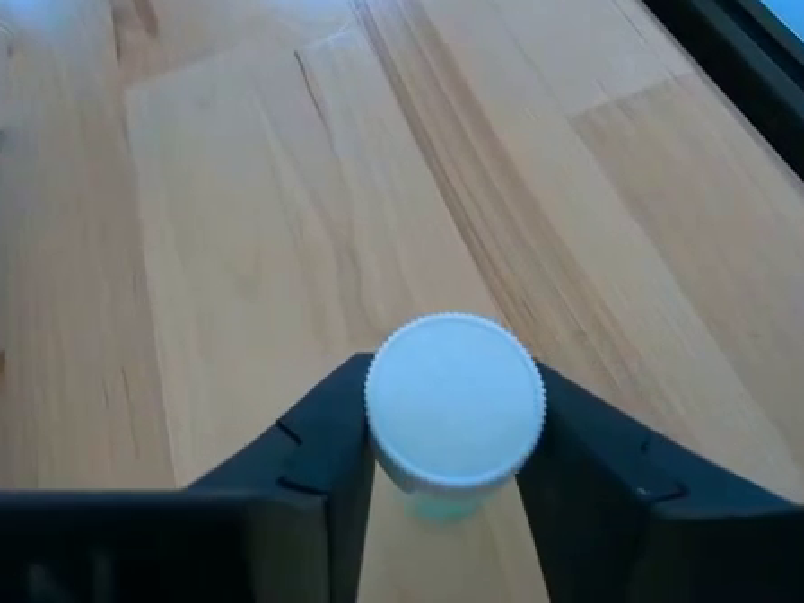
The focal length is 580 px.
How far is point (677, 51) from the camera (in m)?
0.192
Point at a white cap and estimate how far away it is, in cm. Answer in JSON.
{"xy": [454, 390], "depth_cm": 8.5}
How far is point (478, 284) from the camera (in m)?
0.162
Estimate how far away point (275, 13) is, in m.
0.231
